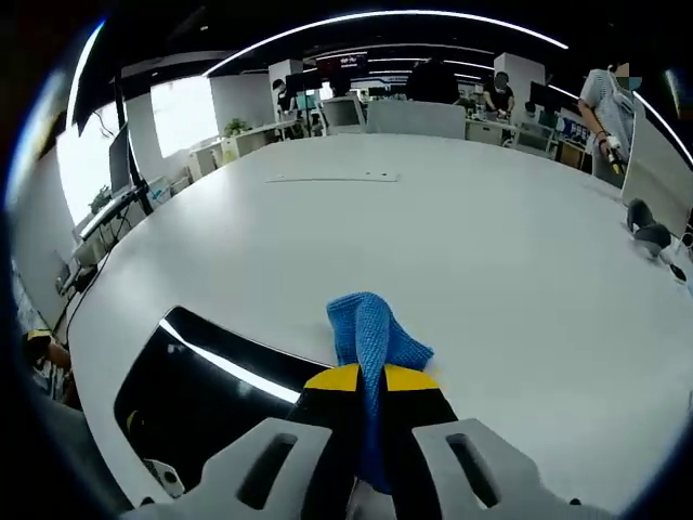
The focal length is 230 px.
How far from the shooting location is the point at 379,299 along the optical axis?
13.1cm

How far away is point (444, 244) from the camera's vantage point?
0.882 ft

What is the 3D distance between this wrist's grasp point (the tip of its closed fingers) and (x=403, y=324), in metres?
0.066

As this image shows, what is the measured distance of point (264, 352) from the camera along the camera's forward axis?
171 mm

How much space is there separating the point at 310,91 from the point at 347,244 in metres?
4.240

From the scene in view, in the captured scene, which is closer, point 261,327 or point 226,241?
point 261,327

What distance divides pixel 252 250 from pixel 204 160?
15.176 feet

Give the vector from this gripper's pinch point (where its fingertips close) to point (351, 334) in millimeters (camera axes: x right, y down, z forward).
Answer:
(-16, -14, 1)

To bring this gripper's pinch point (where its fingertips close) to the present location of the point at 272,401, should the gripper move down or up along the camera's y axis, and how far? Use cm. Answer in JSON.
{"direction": "down", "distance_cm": 4.7}

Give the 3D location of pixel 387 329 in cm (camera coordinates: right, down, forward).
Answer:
(1.5, 3.6, 11.8)

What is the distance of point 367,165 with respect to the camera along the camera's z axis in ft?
1.807

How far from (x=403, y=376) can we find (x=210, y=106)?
19.575ft

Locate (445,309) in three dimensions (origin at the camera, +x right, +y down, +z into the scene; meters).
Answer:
(0.078, 0.042, 0.195)

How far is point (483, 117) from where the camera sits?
7.464 ft

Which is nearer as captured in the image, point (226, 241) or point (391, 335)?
point (391, 335)

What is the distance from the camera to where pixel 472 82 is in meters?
3.451

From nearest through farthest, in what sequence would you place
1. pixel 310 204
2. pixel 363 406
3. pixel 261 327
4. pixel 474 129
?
pixel 363 406 < pixel 261 327 < pixel 310 204 < pixel 474 129

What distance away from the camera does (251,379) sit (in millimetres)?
150

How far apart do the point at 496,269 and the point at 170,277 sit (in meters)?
0.455

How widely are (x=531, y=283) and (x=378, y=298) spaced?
19.6 centimetres

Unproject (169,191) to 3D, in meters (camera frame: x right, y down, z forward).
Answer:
(-3.586, -1.349, 3.023)

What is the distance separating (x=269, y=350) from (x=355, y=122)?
6.962 ft

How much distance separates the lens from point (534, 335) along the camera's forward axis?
15.7cm

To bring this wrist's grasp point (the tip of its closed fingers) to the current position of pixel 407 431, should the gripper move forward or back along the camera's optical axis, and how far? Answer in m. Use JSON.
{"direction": "back", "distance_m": 0.071}

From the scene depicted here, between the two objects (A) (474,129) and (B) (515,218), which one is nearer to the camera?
(B) (515,218)

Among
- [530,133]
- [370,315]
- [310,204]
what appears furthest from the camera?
[530,133]

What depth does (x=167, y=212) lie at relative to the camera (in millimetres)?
521
